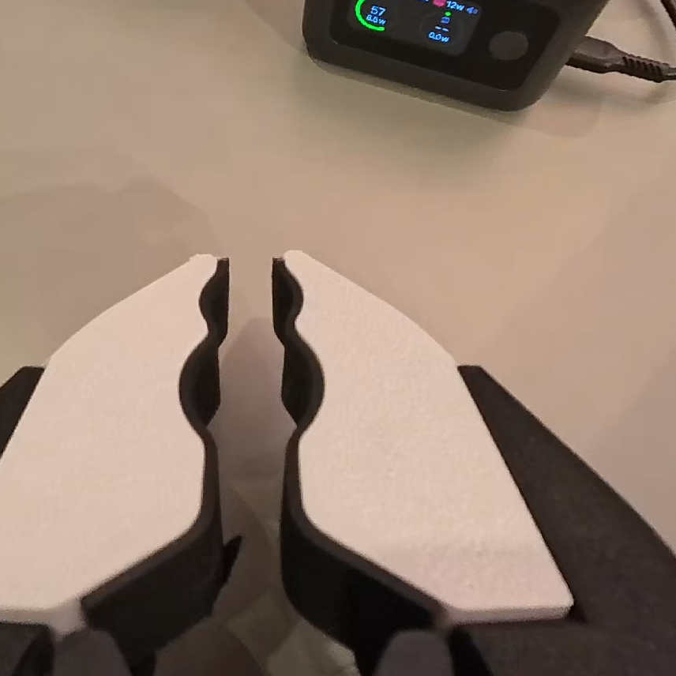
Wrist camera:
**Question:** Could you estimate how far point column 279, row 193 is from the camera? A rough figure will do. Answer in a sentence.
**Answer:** The z-distance from the camera to point column 279, row 193 is 7 inches.

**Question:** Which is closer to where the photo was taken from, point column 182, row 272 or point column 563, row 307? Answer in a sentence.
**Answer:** Weighing point column 182, row 272 against point column 563, row 307 for camera distance, the nearer is point column 182, row 272.

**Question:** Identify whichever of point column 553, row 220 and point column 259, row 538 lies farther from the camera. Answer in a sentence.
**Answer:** Of point column 553, row 220 and point column 259, row 538, the camera is farther from point column 553, row 220.

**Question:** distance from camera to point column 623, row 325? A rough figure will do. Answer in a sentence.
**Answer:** Seen from the camera, point column 623, row 325 lies at a depth of 7 inches.

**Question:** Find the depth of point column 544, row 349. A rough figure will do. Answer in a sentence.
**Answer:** The distance from the camera to point column 544, row 349 is 7 inches.

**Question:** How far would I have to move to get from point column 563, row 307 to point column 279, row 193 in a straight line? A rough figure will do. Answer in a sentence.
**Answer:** The Euclidean distance from point column 563, row 307 to point column 279, row 193 measures 3 inches.

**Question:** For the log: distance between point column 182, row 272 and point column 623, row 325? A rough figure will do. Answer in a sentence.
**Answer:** Taking depth into account, point column 182, row 272 and point column 623, row 325 are 5 inches apart.

